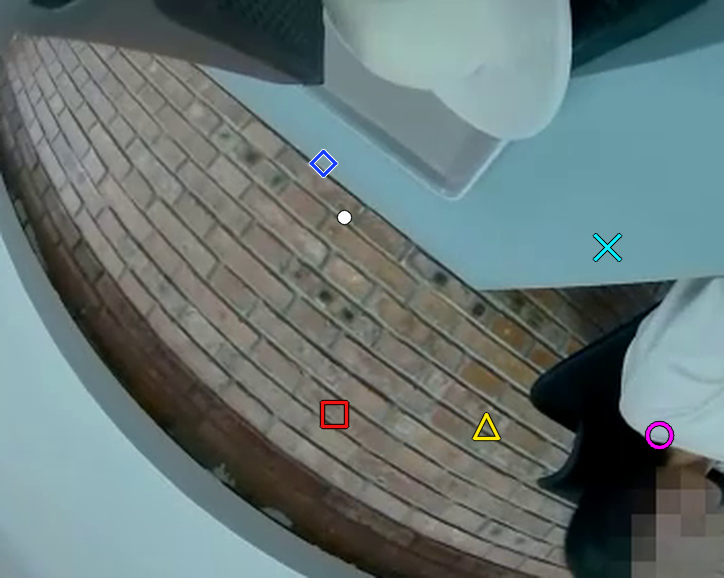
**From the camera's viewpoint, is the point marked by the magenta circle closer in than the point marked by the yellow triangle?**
Yes.

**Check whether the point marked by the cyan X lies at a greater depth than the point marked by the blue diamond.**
No.

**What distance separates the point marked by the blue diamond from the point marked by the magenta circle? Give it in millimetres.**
731

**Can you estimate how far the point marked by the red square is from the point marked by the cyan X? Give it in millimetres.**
618

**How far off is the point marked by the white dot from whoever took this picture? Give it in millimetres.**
670

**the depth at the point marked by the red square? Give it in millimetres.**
674

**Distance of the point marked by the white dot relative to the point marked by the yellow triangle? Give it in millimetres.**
566

